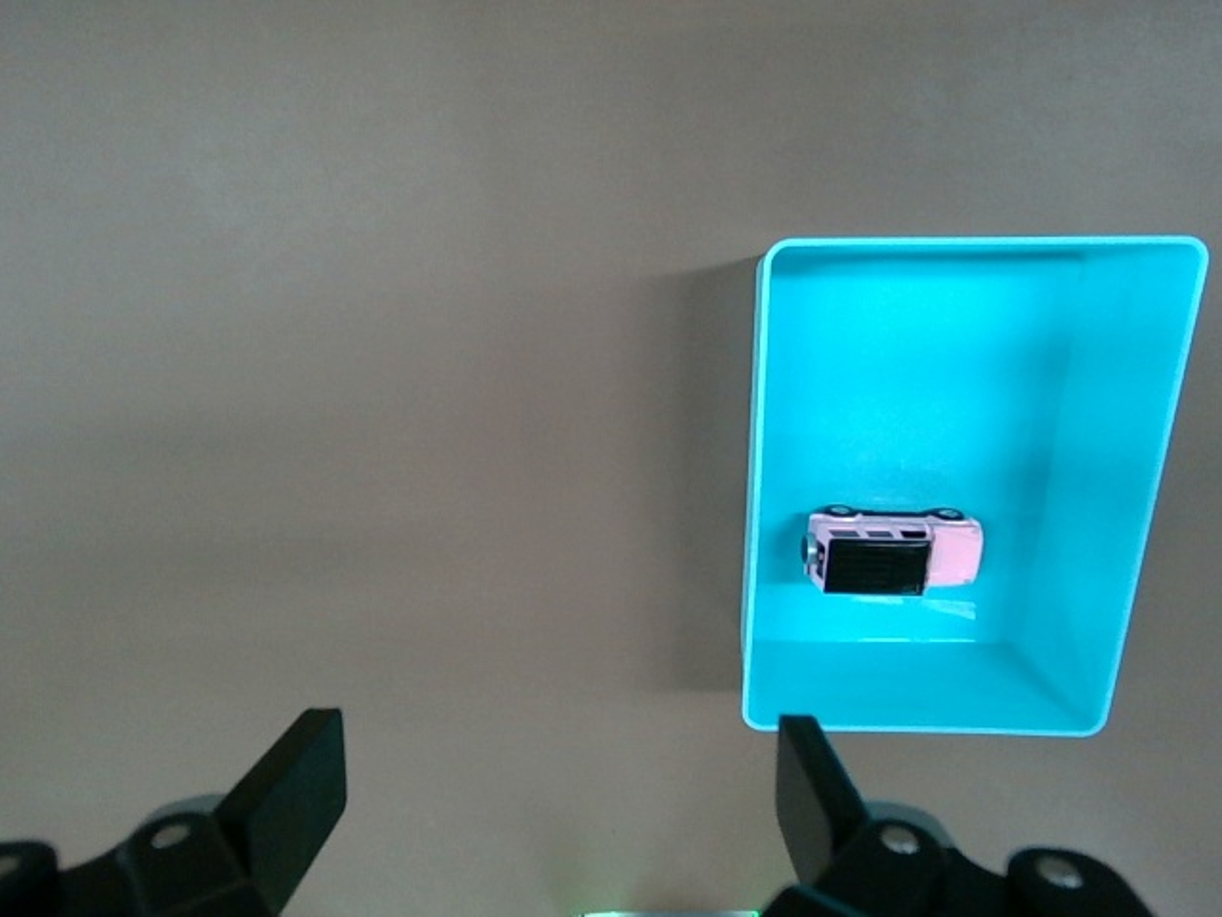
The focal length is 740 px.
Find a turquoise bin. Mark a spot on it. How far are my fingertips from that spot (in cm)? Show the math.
Where the fingertips would meet: at (567, 730), depth ≈ 16.4 cm
Turquoise bin: at (986, 377), depth ≈ 52.4 cm
Ahead = object depth - fingertip depth = 52.4 - 16.4 = 36.0 cm
Right of the fingertips ≈ 27.5 cm
Down from the fingertips ≈ -12.0 cm
Distance = √(ahead² + right² + down²) = √(36.0² + 27.5² + (-12.0)²) = 46.9 cm
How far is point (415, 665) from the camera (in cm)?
62.0
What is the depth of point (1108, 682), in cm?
46.7
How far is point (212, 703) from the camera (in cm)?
64.2
